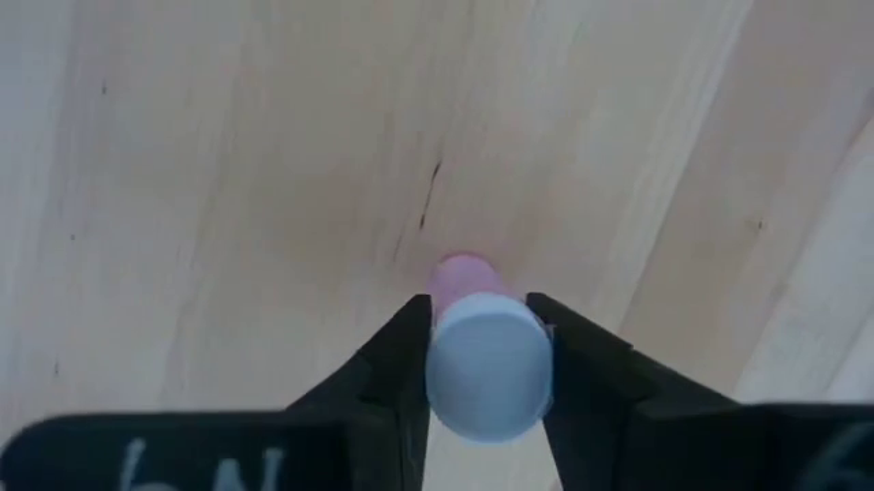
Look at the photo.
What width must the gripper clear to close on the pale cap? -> 2 cm
